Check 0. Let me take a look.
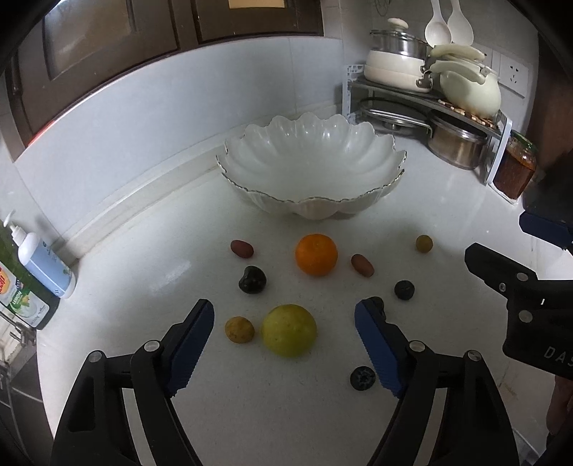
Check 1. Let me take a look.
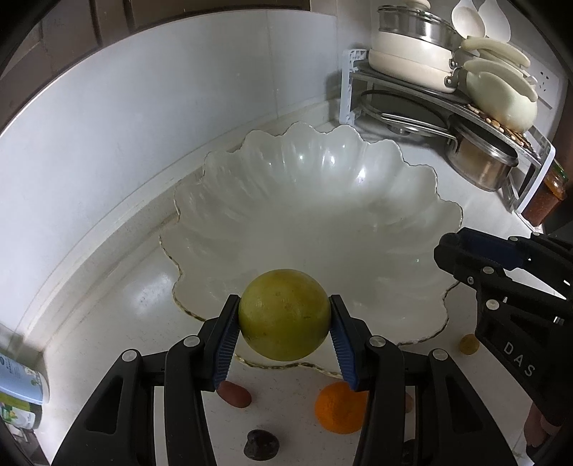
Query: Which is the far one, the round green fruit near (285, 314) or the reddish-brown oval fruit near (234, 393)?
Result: The reddish-brown oval fruit
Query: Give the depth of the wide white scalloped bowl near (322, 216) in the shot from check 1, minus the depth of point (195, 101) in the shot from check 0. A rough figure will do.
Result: -6 cm
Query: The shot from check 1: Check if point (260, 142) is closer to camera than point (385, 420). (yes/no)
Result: No
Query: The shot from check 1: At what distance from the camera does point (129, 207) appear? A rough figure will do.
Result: Roughly 23 cm
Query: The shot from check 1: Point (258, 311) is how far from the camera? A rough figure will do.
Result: Roughly 9 cm
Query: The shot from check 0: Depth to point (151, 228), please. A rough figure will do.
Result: Roughly 32 cm
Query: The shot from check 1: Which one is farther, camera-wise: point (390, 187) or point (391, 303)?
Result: Point (390, 187)
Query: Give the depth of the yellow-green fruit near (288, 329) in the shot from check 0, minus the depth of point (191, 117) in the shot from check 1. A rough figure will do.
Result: -7 cm
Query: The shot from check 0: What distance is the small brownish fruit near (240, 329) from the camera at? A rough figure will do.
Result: Roughly 18 cm
